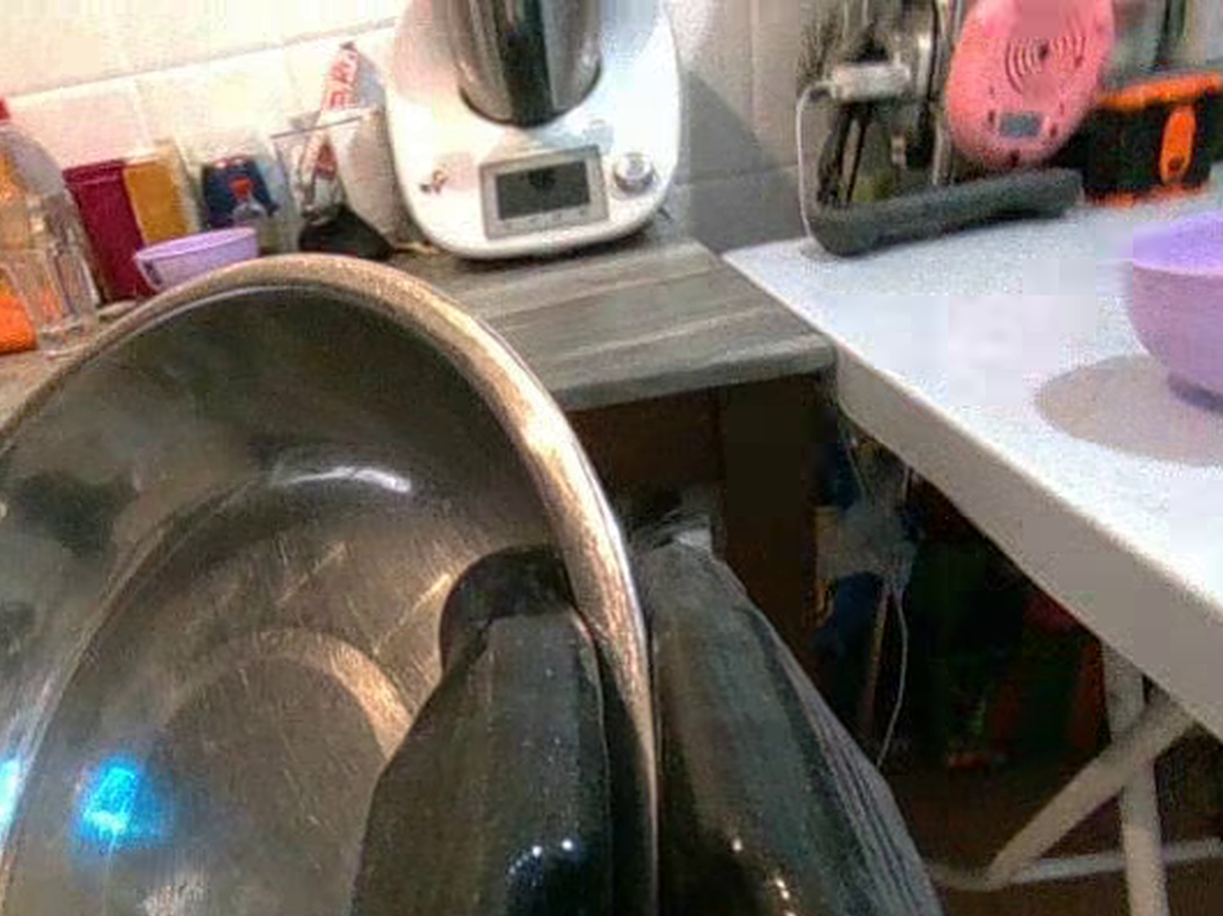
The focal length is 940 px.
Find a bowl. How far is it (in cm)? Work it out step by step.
Pixel: (169, 264)
Edge pixels: (143, 272), (256, 238)
Size in the image = √((256 − 143)² + (272 − 238)²) = 118 px
Physical size ≈ 12.2 cm
Distance from the camera = focal length × physical size ÷ size in the image = 940 × 12.2 ÷ 118 = 97.2 cm
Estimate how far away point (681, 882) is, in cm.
6.4
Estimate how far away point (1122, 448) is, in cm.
38.5
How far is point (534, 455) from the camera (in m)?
0.09
